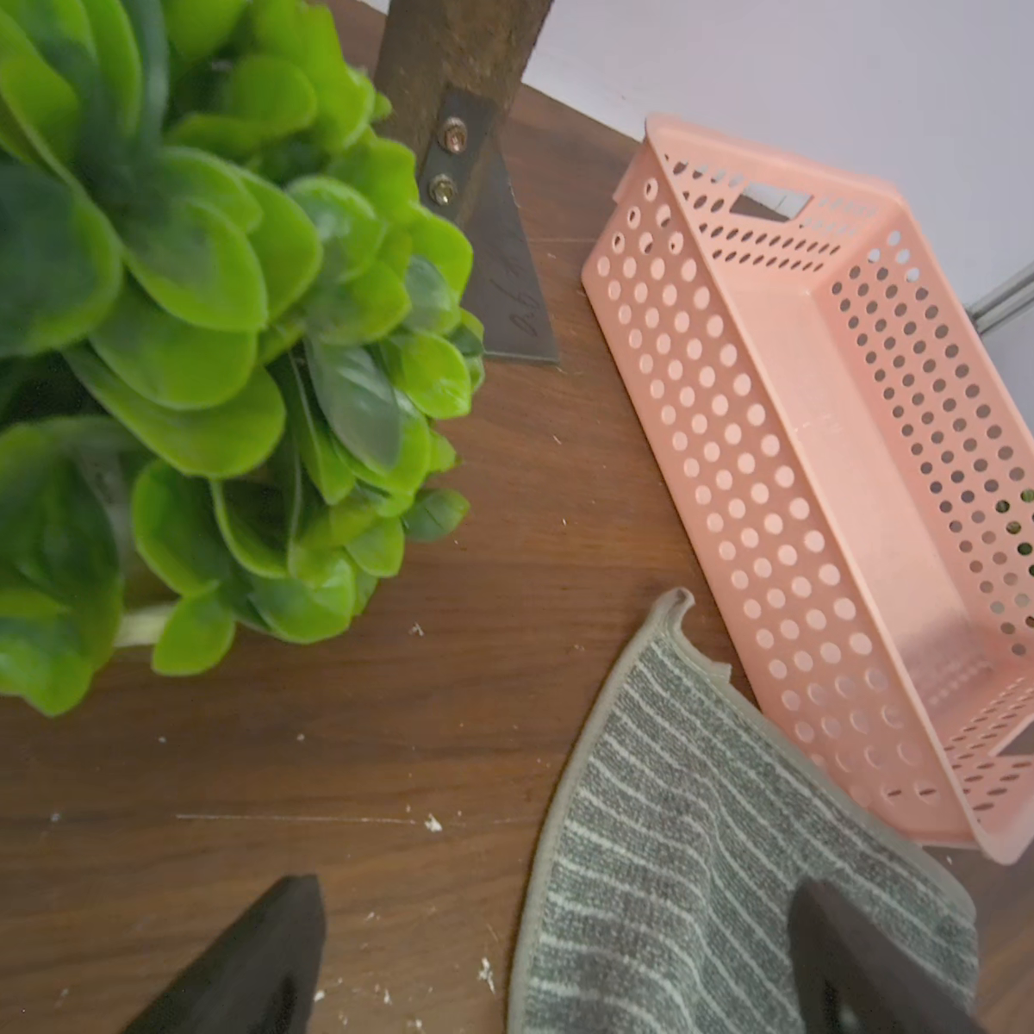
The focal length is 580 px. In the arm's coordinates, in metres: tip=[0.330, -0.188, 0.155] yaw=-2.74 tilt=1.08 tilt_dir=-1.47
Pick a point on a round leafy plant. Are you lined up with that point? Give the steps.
Round leafy plant: at (98, 332)
Where the gripper would land if it went straight down: (357, 889)
Gap right in the picture ≈ -0.079 m
Gap up in the picture ≈ 0.057 m
Picture right, in the arm's axes = (cos(yaw), sin(yaw)) = (cos(-2.74), sin(-2.74)) = (-0.920, -0.391)
Picture up, in the arm's axes = (-sin(yaw), cos(yaw)) = (0.391, -0.920)
Move = gap right × picture right + gap up × picture up = -0.079 × (-0.920, -0.391) + 0.057 × (0.391, -0.920) = (0.095, -0.022) m
Goal = tip + move = (0.330, -0.188) + (0.095, -0.022) = (0.425, -0.210) m
Length of the move = √(0.095² + (-0.022)²) = 0.098 m
Lined up (within 0.02 m)? 0.098 ≥ 0.02, so no
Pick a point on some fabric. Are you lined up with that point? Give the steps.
Fabric: at (690, 827)
Where the gripper would land if it went straight down: (357, 889)
Gap right in the picture ≈ 0.134 m
Gap up in the picture ≈ 0.022 m
Picture right, in the arm's axes = (cos(yaw), sin(yaw)) = (cos(-2.74), sin(-2.74)) = (-0.920, -0.391)
Picture up, in the arm's axes = (-sin(yaw), cos(yaw)) = (0.391, -0.920)
Move = gap right × picture right + gap up × picture up = 0.134 × (-0.920, -0.391) + 0.022 × (0.391, -0.920) = (-0.115, -0.073) m
Goal = tip + move = (0.330, -0.188) + (-0.115, -0.073) = (0.215, -0.261) m
Length of the move = √((-0.115)² + (-0.073)²) = 0.136 m
Lined up (within 0.02 m)? 0.136 ≥ 0.02, so no
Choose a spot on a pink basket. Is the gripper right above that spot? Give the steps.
Pink basket: at (937, 637)
Where the gripper would land if it went straight down: (357, 889)
Gap right in the picture ≈ 0.346 m
Gap up in the picture ≈ 0.137 m
Picture right, in the arm's axes = (cos(yaw), sin(yaw)) = (cos(-2.74), sin(-2.74)) = (-0.920, -0.391)
Picture up, in the arm's axes = (-sin(yaw), cos(yaw)) = (0.391, -0.920)
Move = gap right × picture right + gap up × picture up = 0.346 × (-0.920, -0.391) + 0.137 × (0.391, -0.920) = (-0.265, -0.261) m
Goal = tip + move = (0.330, -0.188) + (-0.265, -0.261) = (0.065, -0.449) m
Length of the move = √((-0.265)² + (-0.261)²) = 0.372 m
Lined up (within 0.02 m)? 0.372 ≥ 0.02, so no
